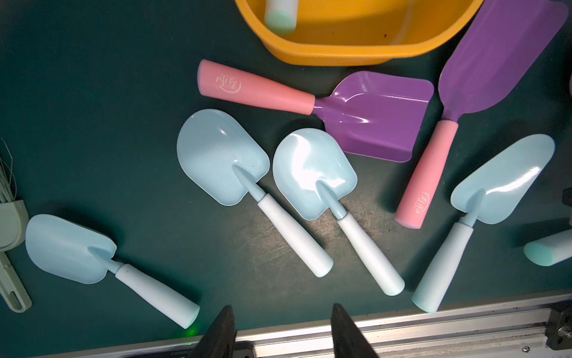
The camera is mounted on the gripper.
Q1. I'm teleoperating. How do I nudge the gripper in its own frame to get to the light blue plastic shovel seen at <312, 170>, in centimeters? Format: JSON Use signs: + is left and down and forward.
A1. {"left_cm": -3, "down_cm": -1, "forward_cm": 13}

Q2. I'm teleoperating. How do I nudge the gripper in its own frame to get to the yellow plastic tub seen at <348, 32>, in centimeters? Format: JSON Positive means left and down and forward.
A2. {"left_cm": -6, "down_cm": -12, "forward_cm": 16}

